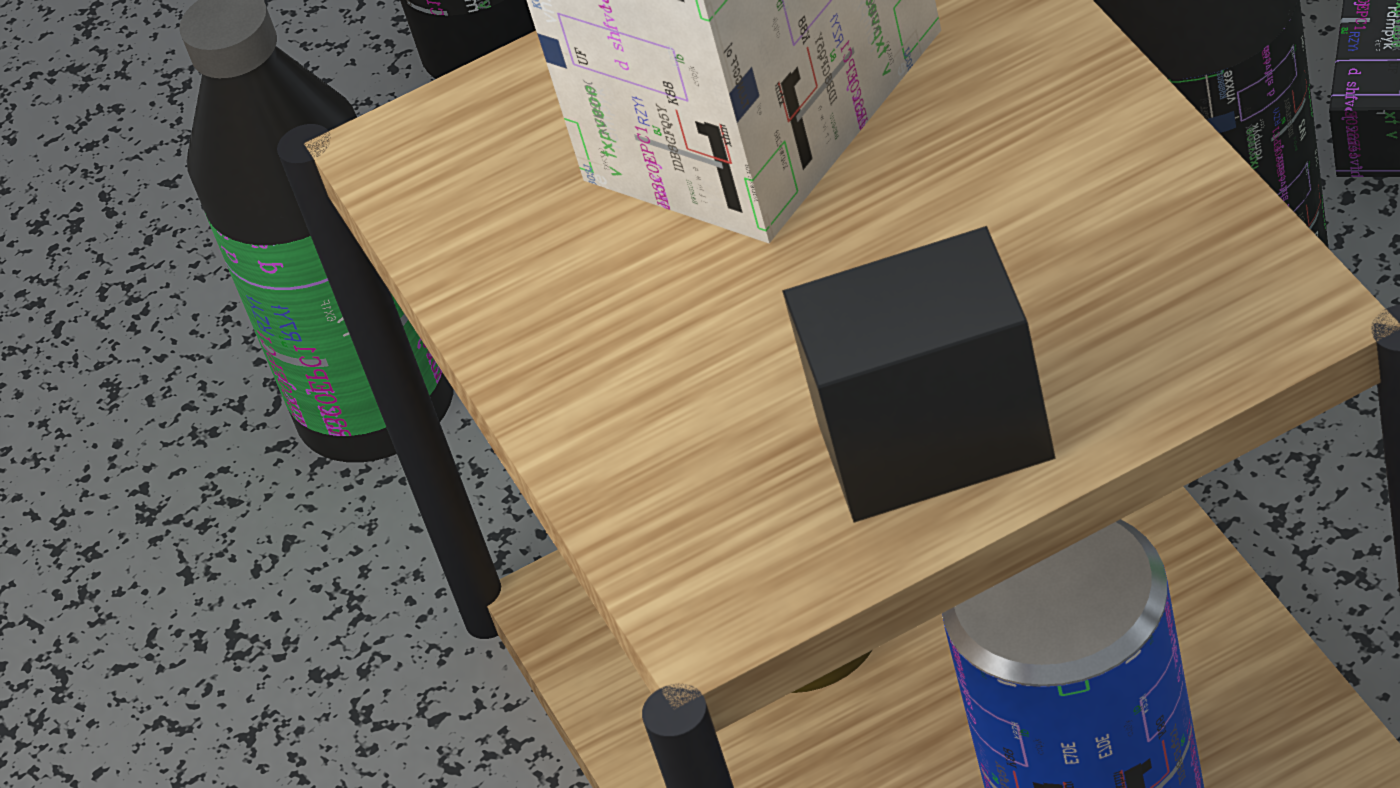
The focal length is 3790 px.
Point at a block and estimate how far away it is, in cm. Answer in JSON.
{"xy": [921, 373], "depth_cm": 96.9}
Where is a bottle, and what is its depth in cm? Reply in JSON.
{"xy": [275, 230], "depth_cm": 129.3}
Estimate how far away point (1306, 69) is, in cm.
124.9
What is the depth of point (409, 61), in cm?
152.5
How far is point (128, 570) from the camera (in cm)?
136.8
